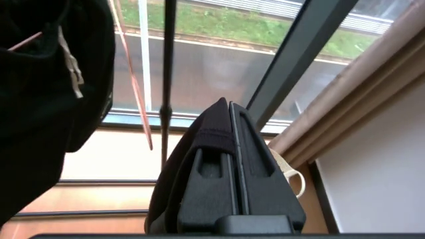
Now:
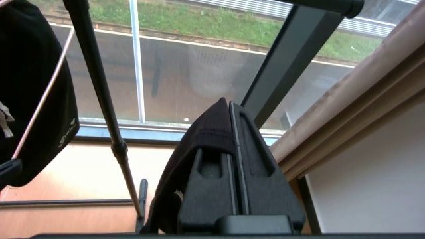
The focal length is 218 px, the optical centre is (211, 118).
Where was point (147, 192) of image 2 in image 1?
hidden
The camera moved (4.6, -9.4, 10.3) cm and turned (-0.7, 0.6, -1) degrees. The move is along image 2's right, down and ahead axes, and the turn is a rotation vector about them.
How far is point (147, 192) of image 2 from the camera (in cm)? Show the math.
Match in image 1: hidden, so can't triangulate
Depth by eye ~ 100.2 cm
